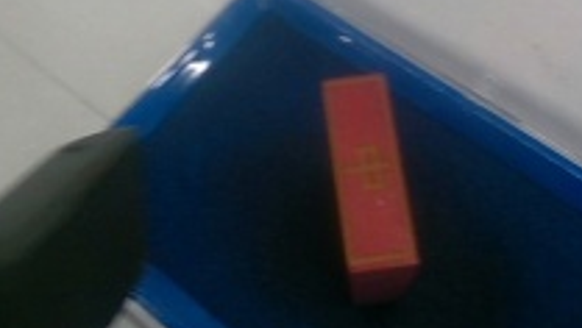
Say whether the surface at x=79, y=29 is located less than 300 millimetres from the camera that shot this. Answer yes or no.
yes
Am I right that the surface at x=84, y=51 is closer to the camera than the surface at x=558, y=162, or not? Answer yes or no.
no
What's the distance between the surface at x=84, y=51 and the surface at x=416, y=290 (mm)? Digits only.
115
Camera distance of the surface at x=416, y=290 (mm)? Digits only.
129
